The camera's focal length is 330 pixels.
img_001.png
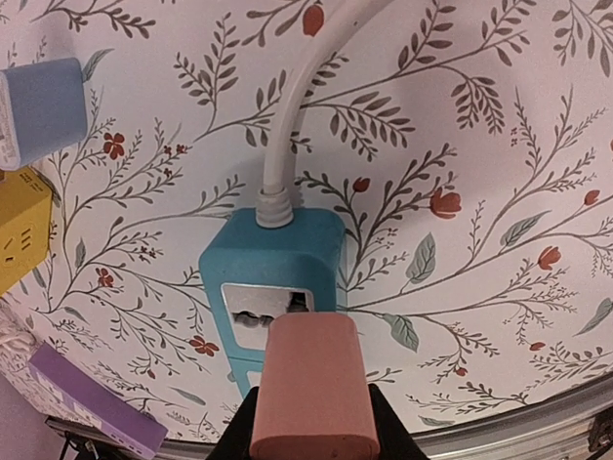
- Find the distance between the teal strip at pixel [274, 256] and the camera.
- 10.4 centimetres.
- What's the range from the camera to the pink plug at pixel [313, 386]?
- 7.0 centimetres.
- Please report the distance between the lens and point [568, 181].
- 10.0 centimetres.
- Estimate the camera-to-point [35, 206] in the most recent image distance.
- 14.0 centimetres.
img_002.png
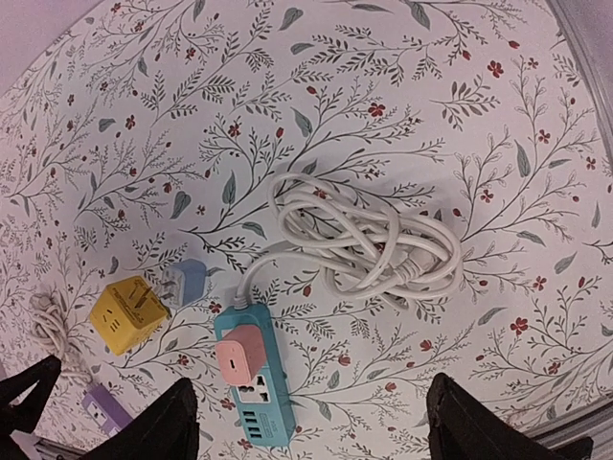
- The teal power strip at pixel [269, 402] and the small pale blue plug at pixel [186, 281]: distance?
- 14.5 centimetres.
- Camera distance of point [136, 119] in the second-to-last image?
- 12.4 centimetres.
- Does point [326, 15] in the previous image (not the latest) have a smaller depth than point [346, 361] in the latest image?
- Yes.
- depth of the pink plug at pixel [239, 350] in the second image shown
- 24.7 centimetres.
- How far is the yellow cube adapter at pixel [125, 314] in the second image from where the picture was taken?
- 28.6 centimetres.
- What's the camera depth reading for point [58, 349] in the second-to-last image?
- 25.3 centimetres.
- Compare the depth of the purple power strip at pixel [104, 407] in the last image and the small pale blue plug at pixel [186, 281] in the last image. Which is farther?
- The purple power strip.
